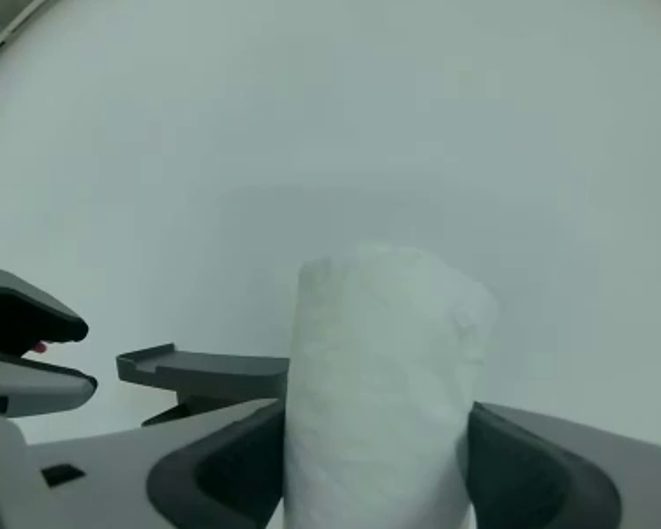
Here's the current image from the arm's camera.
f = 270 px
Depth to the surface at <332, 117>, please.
30.5 cm
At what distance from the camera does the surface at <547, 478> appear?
4.3 cm
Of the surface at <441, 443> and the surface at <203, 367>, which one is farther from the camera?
the surface at <203, 367>
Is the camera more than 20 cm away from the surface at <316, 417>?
nope
